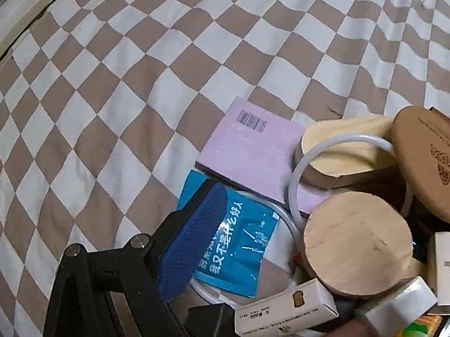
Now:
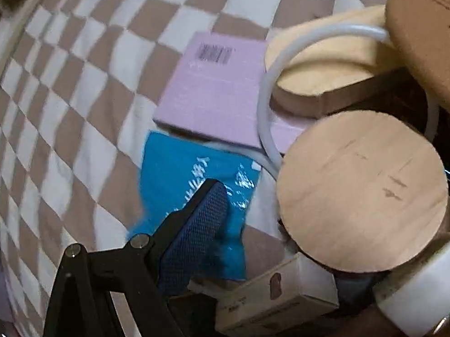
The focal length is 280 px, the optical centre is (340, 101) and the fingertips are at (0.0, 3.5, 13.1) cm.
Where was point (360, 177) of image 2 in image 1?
[359, 235]
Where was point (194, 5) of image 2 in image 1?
[233, 69]
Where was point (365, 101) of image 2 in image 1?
[361, 183]
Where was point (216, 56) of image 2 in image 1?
[253, 124]
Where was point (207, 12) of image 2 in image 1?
[245, 80]
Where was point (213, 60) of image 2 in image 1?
[251, 127]
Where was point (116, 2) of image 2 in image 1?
[156, 33]
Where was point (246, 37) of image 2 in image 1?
[276, 113]
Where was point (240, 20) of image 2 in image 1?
[273, 97]
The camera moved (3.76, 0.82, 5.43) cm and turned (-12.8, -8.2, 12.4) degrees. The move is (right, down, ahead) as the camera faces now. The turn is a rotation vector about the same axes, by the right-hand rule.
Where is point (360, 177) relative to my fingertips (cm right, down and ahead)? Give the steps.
Same point in image 1: (359, 235)
Lens distortion: noticeable, but triangulation still works here
With the camera's turn undone = (359, 235) rotated by (12.8, 8.2, -12.4) degrees = (418, 156)
Parallax in x = 418 − 360 = 58 px
Pixels from centre = 418 − 340 = 78 px
Depth = (focal length × move right − pixels from centre × move ahead) / parallax = (280 × 3.76 − 78 × 5.43) / 58 = (1052.8 − 423.54) / 58 = 629.26 / 58 = 10.8 cm
Right of the camera = (x − centre x) × depth / focal length = (360 − 340) × 10.8 / 280 = 0.8 cm
Down from the camera = (y − centre y) × depth / focal length = (177 − 101) × 10.8 / 280 = 2.9 cm
Offset = (right, down, depth) − fingertips = (0.8, 2.9, 10.8) − (0.0, 3.5, 13.1) = (0.8, -0.6, -2.3) cm
If I closed now, would that point be between the fingertips? maybe
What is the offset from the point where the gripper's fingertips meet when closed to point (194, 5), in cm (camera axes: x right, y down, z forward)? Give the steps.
Same point in image 1: (233, 69)
Lens distortion: too large to triangulate
Depth ≈ 17.4 cm
Right of the camera ≈ -10.6 cm
Down from the camera ≈ -6.9 cm
Offset = (right, down, depth) − fingertips = (-10.6, -6.9, 17.4) − (0.0, 3.5, 13.1) = (-10.6, -10.4, 4.3) cm
If I closed now, would that point be between the fingertips? no
